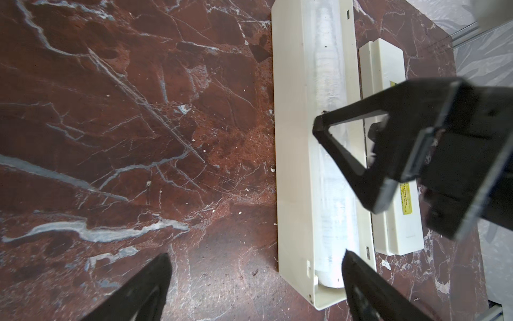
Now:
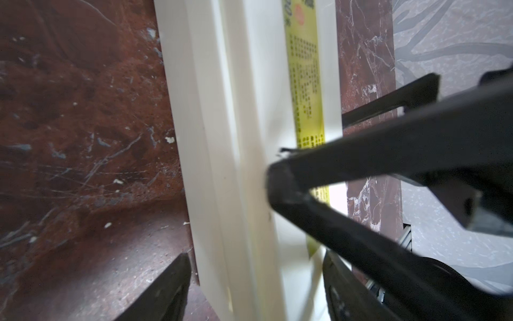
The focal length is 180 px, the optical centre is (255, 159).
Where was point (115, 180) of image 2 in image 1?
[246, 189]
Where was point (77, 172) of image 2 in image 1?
[232, 181]
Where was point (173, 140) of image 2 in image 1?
[274, 170]
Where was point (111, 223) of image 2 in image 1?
[241, 212]
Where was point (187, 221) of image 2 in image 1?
[276, 223]
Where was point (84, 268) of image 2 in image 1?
[228, 234]
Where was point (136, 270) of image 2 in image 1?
[248, 244]
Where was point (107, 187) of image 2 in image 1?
[242, 192]
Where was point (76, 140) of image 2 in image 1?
[234, 165]
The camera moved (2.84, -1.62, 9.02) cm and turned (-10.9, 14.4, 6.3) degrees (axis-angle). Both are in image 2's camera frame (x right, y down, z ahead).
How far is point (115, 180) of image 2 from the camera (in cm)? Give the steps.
Match in image 1: (246, 189)
Lens distortion: small
Without the rotation = (246, 189) rotated by (10.9, -14.4, -6.3) degrees = (201, 158)
Parallax in x = 201 − 115 = 86 px
Pixels from centre = 201 − 255 = -54 px
Depth = (focal length × move right − pixels from centre × move ahead) / parallax = (180 × 2.84 − (-54) × 9.02) / 86 = (511.2 − (-487.08)) / 86 = 998.28 / 86 = 11.6 cm
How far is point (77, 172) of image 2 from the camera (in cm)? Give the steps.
Match in image 1: (232, 181)
Lens distortion: small
Without the rotation = (232, 181) rotated by (10.9, -14.4, -6.3) degrees = (185, 152)
Parallax in x = 185 − 77 = 108 px
Pixels from centre = 185 − 255 = -70 px
Depth = (focal length × move right − pixels from centre × move ahead) / parallax = (180 × 2.84 − (-70) × 9.02) / 108 = (511.2 − (-631.4)) / 108 = 1142.6 / 108 = 10.6 cm
